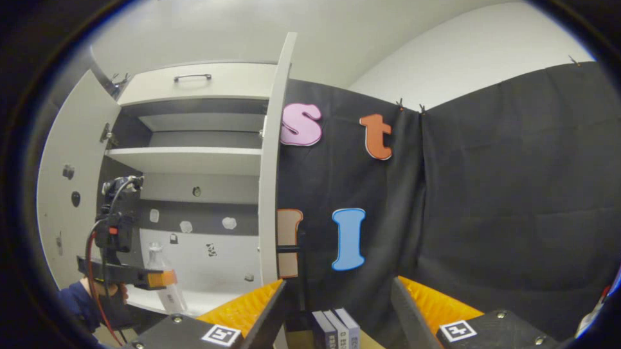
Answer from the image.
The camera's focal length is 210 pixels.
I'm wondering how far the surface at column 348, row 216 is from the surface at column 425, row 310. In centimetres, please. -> Best guess: 72.8cm.
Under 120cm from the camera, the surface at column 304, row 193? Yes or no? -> Yes.
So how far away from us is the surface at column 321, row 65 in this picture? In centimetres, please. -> Roughly 163.8cm from the viewpoint.
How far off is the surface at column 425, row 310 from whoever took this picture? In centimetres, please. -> The depth is 7.5cm.
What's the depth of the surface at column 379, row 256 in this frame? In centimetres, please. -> Its depth is about 77.1cm.
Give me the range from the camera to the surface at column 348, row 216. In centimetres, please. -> The surface at column 348, row 216 sits about 79.0cm away.
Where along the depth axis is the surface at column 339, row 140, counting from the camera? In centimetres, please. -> 85.9cm, roughly.
